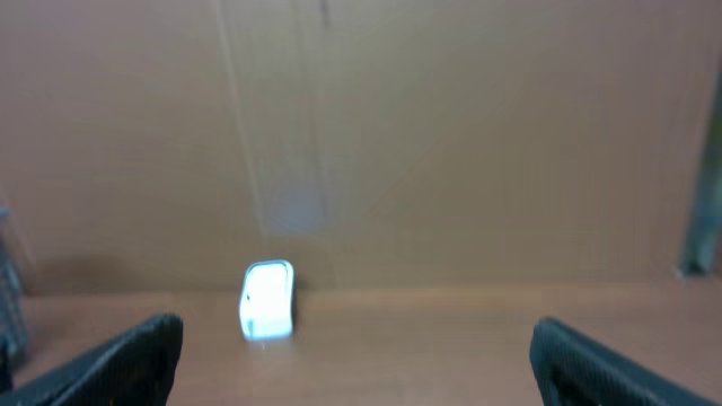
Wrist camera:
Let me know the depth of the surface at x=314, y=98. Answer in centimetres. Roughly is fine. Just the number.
67

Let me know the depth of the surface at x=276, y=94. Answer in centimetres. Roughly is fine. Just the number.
68

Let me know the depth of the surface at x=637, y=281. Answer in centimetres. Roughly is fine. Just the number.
69

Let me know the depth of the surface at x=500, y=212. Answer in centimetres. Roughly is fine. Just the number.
69

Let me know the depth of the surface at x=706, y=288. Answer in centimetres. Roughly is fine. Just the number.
65

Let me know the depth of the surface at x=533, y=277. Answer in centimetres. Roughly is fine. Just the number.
72

